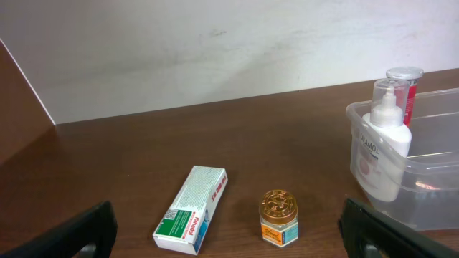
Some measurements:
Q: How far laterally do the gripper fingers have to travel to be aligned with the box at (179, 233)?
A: 5.5 cm left
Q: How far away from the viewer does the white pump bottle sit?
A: 25.1 cm
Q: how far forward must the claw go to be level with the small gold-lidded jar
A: 11.2 cm
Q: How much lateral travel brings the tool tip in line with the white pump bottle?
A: 16.3 cm right
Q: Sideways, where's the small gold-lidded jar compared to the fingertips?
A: 4.9 cm right
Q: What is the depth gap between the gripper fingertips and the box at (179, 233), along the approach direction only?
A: 10.5 cm
